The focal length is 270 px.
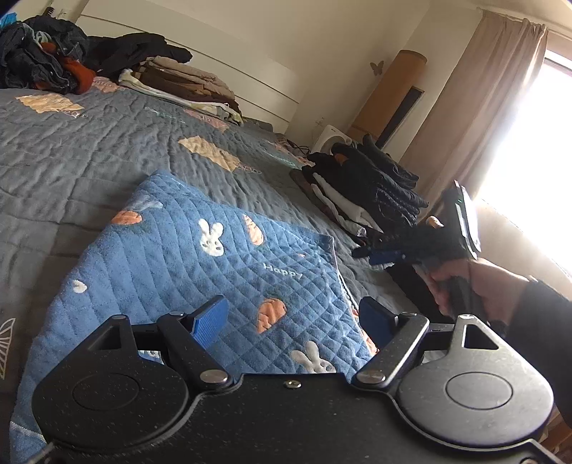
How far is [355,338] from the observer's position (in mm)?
343

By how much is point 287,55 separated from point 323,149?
76.5 cm

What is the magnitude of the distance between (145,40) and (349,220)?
1.271 metres

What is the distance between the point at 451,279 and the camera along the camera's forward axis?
300 mm

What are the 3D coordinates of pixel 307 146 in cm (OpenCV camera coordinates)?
(17.2, -68.8, 208.4)

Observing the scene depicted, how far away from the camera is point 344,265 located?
1.816ft

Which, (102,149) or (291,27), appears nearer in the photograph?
(102,149)

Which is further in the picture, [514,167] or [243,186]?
[514,167]

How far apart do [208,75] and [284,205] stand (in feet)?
3.283

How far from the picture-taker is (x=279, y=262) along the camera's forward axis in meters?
0.427

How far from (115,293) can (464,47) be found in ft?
8.204

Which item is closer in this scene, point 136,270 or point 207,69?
point 136,270

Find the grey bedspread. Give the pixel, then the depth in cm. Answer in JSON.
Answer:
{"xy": [88, 150], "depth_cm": 38.4}

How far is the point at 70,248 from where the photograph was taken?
0.720ft

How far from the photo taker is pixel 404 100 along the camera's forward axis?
1.839 m

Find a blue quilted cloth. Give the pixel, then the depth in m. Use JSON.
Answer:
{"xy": [214, 257], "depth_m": 0.340}

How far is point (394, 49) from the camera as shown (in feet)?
6.297

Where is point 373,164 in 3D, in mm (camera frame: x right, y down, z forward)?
(257, -201, 750)

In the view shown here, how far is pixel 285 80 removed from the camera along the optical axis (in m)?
1.717
